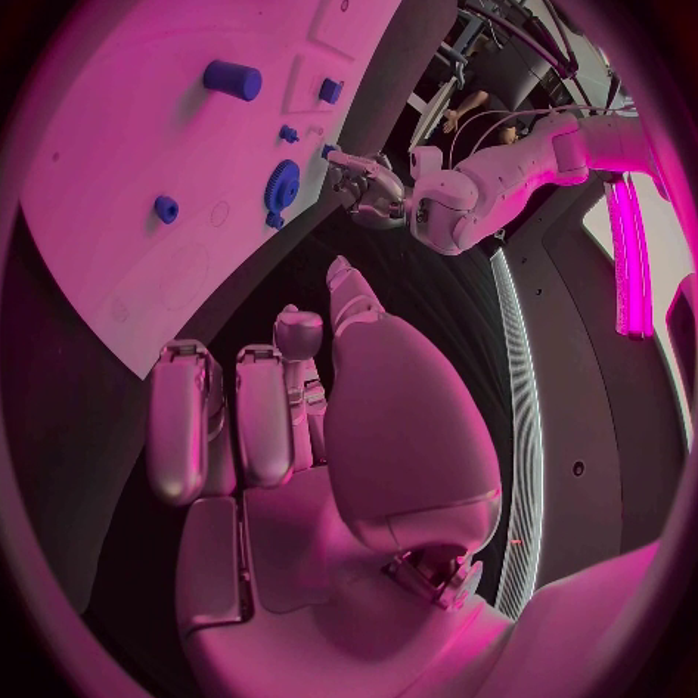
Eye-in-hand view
Q: what is distance between point (258, 142) and point (480, 289)
In millimetres, please.
A: 2007
Q: How much farther from the viewer is point (499, 245) than point (263, 263)? In millimetres, please.
A: 2072
Q: Between point (483, 340) and point (480, 289), which is nearer the lens?
A: point (483, 340)
Q: I want to know how far point (499, 245) is from point (390, 279). In millimetres, please.
A: 2790
